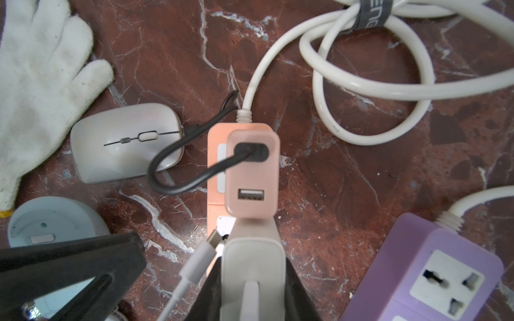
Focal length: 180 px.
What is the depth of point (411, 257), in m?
0.123
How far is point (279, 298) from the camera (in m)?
0.071
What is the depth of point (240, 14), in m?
0.159
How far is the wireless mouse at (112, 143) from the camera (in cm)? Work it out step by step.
Physical size ≈ 10.0 cm
Opposite edges: (72, 152), (183, 130)
Size in pixels = √((183 − 72)² + (152 − 130)²) = 113 px
Distance = focal length × physical size ÷ size in pixels = 180 × 10.0 ÷ 113 = 15.9 cm
